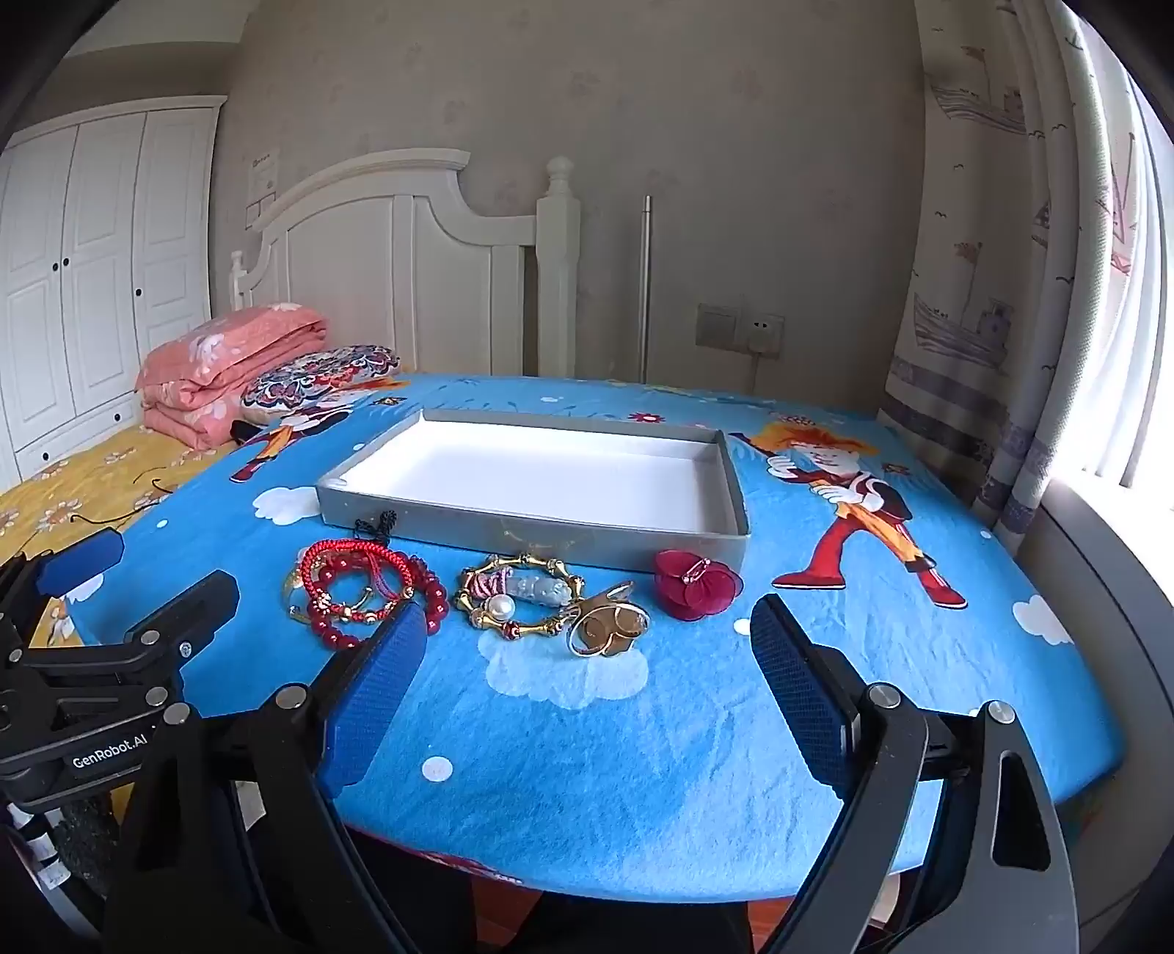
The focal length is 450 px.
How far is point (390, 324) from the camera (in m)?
1.102
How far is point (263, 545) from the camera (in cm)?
27.0
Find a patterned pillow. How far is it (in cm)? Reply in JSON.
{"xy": [303, 379], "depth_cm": 74.9}
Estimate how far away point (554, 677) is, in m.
0.197
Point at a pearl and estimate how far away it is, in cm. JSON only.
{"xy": [499, 607], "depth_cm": 22.6}
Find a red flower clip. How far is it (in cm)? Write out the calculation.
Pixel: (695, 588)
Opposite edges: (655, 576), (732, 601)
Apparent size = √((732 − 655)² + (601 − 576)²) = 81 px
True size ≈ 4.3 cm
Distance from the camera = focal length × true size / apparent size = 450 × 4.3 / 81 = 23.9 cm
